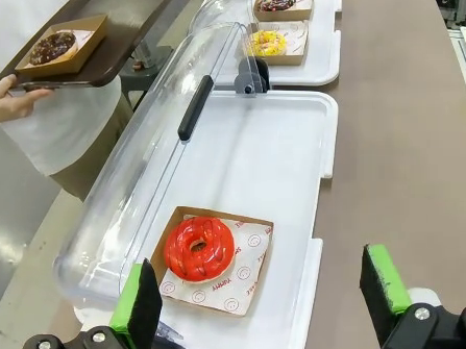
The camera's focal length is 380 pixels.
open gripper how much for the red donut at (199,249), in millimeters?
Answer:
89 millimeters wide.
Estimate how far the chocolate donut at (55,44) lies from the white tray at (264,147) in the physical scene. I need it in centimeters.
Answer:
38.6 centimeters or so.
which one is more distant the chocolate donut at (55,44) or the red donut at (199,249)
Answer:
It's the chocolate donut.
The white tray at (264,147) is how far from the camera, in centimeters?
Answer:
I'd estimate 60.4 centimeters.
